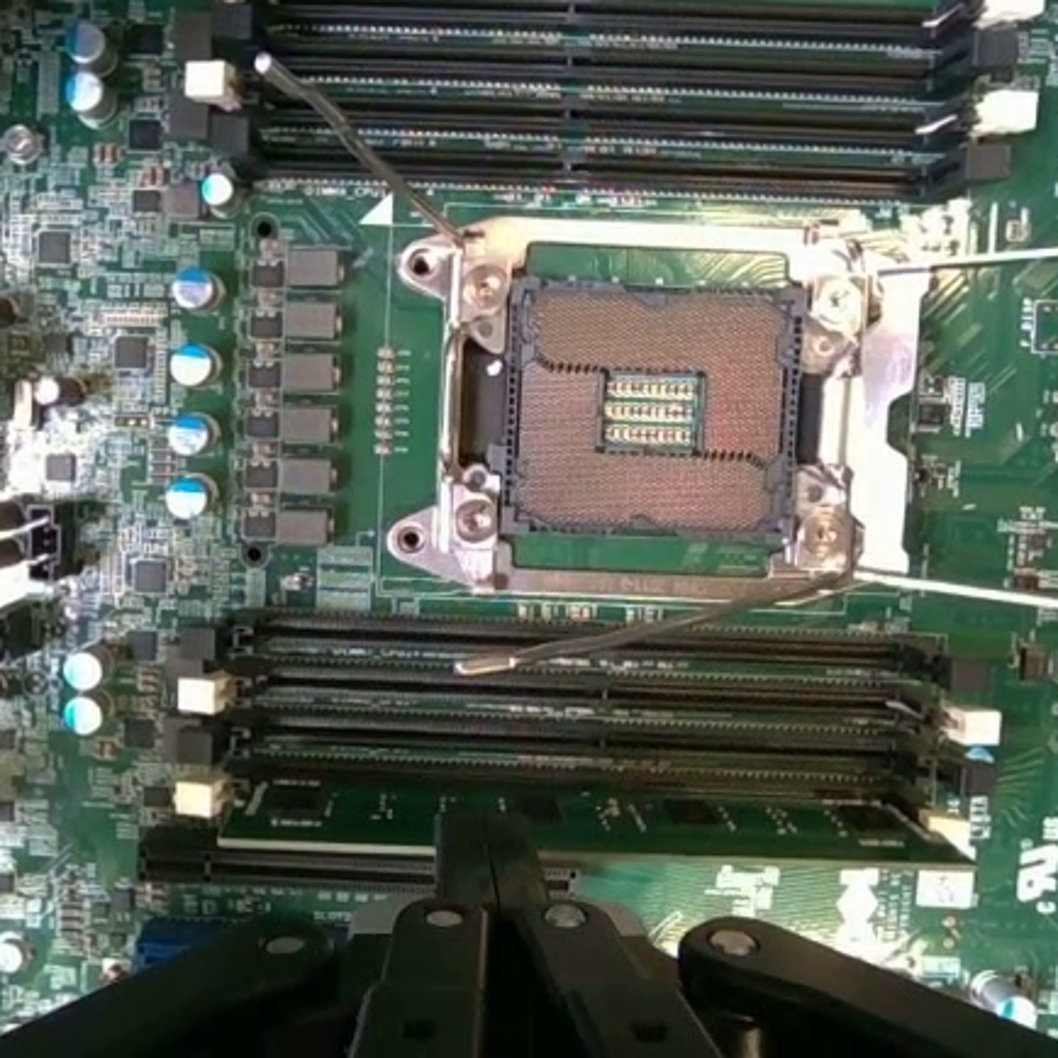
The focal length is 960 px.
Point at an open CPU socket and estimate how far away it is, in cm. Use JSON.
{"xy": [656, 410], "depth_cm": 19.4}
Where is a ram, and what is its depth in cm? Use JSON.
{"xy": [730, 825], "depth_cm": 18.2}
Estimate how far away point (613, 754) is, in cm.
19.8
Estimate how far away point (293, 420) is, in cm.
19.2
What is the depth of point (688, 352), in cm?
19.3
